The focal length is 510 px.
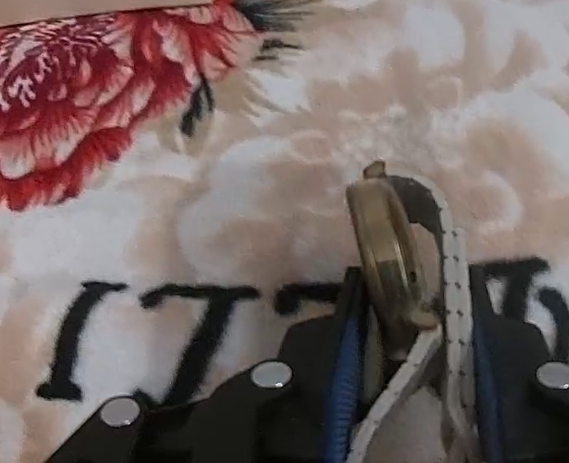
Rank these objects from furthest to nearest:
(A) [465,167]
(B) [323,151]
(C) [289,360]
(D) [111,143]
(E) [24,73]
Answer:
(E) [24,73] → (D) [111,143] → (B) [323,151] → (A) [465,167] → (C) [289,360]

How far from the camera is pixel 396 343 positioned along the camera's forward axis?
0.334 feet

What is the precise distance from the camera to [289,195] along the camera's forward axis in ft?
0.602

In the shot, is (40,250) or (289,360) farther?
(40,250)

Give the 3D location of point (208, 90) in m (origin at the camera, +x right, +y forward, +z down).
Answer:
(-0.036, 0.225, -0.063)

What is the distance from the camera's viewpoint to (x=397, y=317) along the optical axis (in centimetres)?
10.2

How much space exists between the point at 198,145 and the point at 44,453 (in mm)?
132

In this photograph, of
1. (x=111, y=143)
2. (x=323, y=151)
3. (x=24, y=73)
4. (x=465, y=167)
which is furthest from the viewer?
(x=24, y=73)

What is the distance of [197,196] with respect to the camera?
0.189 meters

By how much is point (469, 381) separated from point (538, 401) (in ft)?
0.060

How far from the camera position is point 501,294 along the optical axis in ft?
0.464

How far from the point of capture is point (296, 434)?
77 millimetres

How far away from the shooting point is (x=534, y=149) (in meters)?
0.170

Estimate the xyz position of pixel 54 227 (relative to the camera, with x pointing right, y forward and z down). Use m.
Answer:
(-0.094, 0.191, 0.002)

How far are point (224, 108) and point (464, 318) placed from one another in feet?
0.494

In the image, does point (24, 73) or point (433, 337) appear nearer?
point (433, 337)

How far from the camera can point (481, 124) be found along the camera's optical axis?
0.594 feet

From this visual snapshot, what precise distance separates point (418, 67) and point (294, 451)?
0.589 feet

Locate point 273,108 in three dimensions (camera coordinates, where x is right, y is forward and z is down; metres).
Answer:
(-0.005, 0.211, -0.052)

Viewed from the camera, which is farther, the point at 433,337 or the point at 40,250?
the point at 40,250

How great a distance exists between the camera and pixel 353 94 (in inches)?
8.13

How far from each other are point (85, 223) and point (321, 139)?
10.0 cm

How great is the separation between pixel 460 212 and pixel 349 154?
50mm
